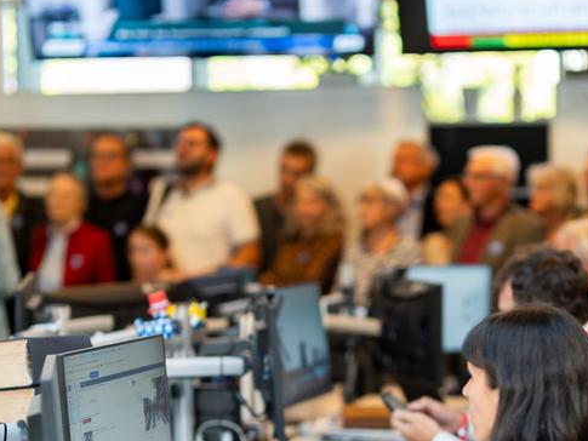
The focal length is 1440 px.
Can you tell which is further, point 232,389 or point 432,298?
point 432,298

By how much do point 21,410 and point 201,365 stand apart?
103 cm

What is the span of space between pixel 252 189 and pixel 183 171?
101cm

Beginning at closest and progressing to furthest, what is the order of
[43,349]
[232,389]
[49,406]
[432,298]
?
[49,406] → [43,349] → [232,389] → [432,298]

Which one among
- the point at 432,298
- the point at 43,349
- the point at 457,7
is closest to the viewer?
the point at 43,349

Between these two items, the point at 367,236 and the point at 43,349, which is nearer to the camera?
the point at 43,349

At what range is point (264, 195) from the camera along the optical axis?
318 inches

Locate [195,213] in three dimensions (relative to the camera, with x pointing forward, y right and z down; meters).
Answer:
(7.41, -0.50, -0.03)

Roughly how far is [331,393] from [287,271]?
1.97 meters

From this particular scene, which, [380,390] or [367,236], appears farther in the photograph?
[367,236]

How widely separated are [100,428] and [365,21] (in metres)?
4.71

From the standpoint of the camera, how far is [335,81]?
8.37m

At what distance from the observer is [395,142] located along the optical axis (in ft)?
26.7

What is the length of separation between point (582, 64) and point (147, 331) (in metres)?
4.85

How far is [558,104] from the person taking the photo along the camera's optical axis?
7.70m

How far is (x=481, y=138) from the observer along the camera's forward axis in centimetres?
803

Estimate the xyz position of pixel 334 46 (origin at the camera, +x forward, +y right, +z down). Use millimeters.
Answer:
(6989, 195, -839)

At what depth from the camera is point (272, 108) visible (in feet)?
27.5

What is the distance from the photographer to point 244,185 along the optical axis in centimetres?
842

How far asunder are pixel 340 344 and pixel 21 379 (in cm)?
316

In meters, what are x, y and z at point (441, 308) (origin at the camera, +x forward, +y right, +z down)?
(4.92, 0.51, 0.30)

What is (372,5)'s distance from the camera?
6.95 meters

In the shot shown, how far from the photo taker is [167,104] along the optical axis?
8501 mm
